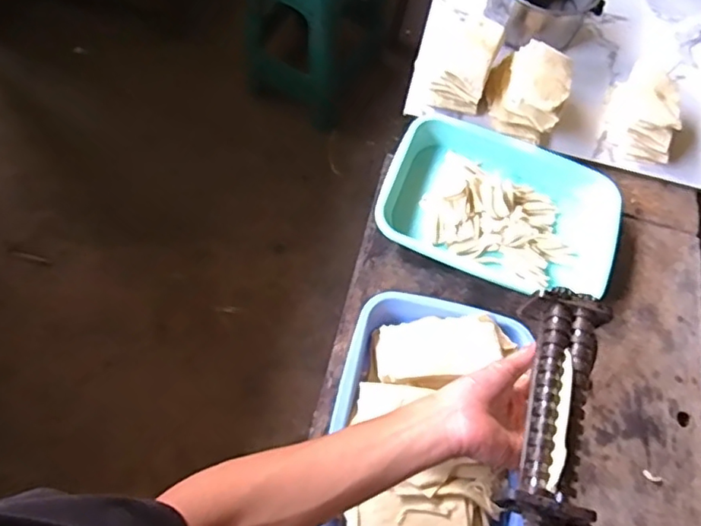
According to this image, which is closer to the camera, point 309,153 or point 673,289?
point 673,289

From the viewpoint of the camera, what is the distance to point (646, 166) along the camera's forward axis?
0.89m

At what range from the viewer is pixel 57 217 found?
1.74 m

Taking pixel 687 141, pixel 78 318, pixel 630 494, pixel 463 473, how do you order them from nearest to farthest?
pixel 463 473
pixel 630 494
pixel 687 141
pixel 78 318

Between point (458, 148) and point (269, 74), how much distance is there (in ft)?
3.99

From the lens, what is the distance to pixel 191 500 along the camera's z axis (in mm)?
430

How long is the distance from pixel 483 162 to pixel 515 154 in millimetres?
54

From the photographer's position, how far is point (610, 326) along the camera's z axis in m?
0.80

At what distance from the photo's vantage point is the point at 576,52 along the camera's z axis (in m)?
0.99

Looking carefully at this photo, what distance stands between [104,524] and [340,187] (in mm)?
1537

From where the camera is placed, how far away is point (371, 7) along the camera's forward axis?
1.84 m

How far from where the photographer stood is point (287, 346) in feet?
5.00

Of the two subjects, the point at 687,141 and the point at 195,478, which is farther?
the point at 687,141

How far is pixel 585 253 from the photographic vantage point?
0.81 metres

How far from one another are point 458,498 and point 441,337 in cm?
18.1

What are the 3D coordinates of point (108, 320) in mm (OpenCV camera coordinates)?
(-650, 154, 1575)

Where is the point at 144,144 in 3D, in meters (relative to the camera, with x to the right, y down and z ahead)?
(-0.676, -0.387, 1.922)

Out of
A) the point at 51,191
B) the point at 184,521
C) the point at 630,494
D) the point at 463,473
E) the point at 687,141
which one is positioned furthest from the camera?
the point at 51,191

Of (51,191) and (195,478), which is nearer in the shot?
(195,478)

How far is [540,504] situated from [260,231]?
1.41 meters

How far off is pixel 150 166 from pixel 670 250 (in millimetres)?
1545

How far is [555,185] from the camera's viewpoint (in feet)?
2.84

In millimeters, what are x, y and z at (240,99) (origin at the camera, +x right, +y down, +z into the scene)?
(-362, -540, 1936)
